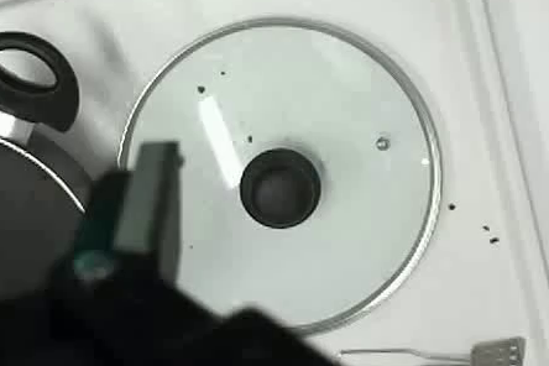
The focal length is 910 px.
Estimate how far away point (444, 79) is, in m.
0.688
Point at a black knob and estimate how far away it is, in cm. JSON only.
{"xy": [282, 187], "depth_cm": 64.4}
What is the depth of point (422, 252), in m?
0.694
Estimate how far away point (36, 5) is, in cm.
68.6
